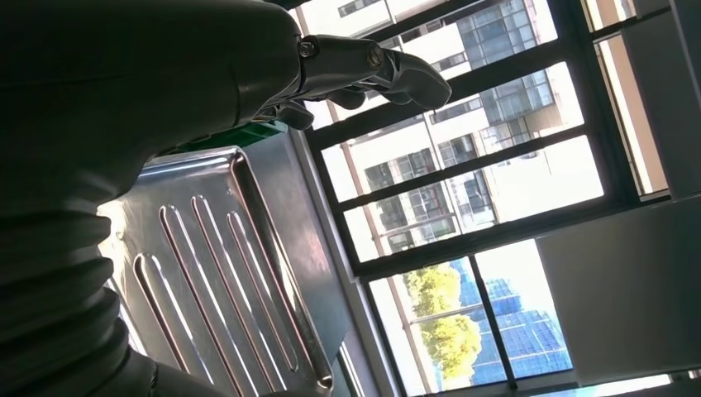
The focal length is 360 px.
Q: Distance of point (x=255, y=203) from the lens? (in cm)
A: 45.2
